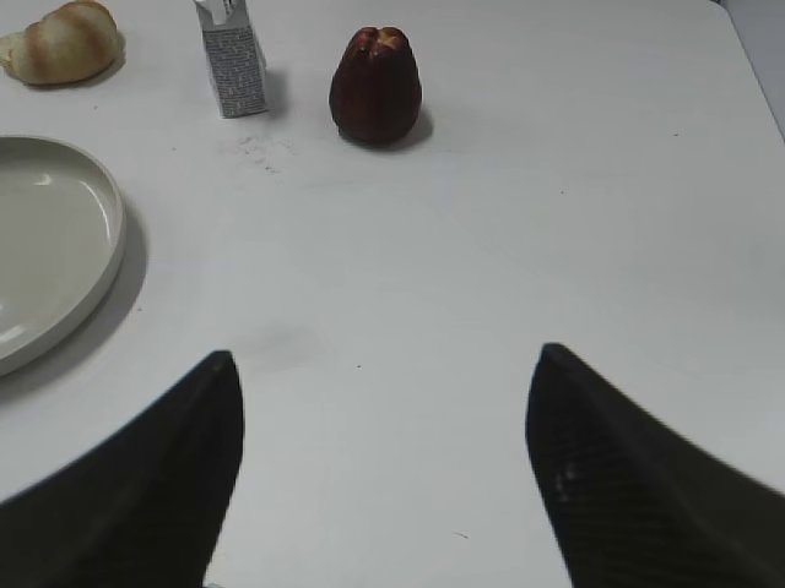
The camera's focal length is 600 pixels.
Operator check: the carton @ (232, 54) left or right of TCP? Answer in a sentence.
For alignment with the carton @ (232, 54), the direction of travel is left.
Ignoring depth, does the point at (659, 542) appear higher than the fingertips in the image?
No.
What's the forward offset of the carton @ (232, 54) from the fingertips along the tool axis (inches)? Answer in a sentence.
Along the tool axis, the carton @ (232, 54) sits beyond the tool tip by 16.8 in.
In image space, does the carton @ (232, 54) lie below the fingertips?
No.
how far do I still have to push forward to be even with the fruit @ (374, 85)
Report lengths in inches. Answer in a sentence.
The fingertips would draw even with the fruit @ (374, 85) after a forward move of 15.3 in.
